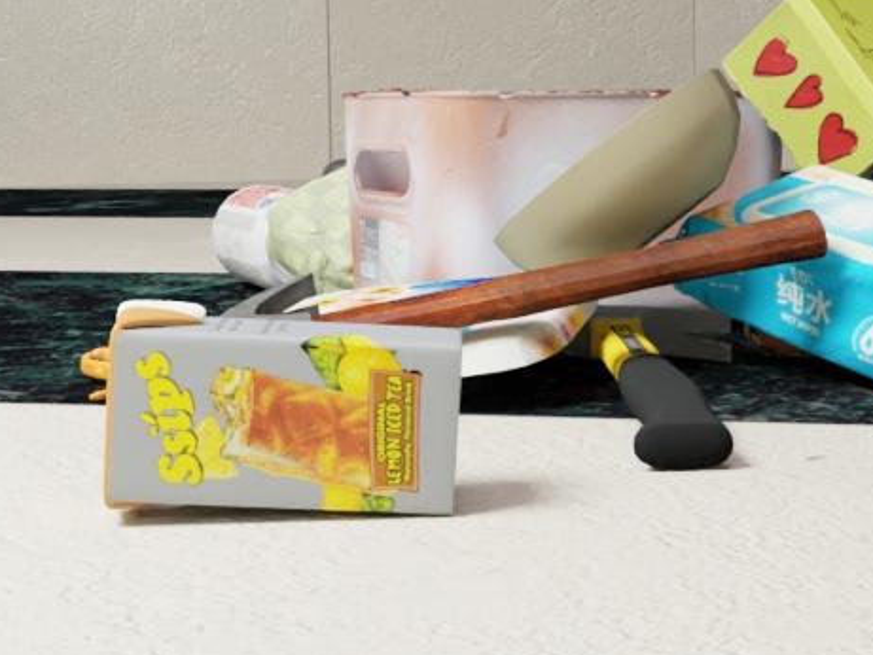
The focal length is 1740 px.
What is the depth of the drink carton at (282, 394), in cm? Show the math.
Opposite edges: (106, 403), (459, 416)
Actual size parallel to the image plane ≈ 12.9 cm
Size in the image = √((459 − 106)² + (416 − 403)²) = 353 px
Depth = focal length × actual size ÷ size in the image = 1740 × 12.9 ÷ 353 = 63.6 cm
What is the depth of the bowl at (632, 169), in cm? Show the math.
Opposite edges: (516, 267), (736, 95)
Actual size parallel to the image plane ≈ 14.9 cm
Size in the image = √((736 − 516)² + (267 − 95)²) = 279 px
Depth = focal length × actual size ÷ size in the image = 1740 × 14.9 ÷ 279 = 92.9 cm
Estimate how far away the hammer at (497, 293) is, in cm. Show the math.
Opposite edges: (236, 316), (826, 235)
Actual size parallel to the image plane ≈ 28.5 cm
Size in the image = √((826 − 236)² + (316 − 235)²) = 596 px
Depth = focal length × actual size ÷ size in the image = 1740 × 28.5 ÷ 596 = 83.2 cm
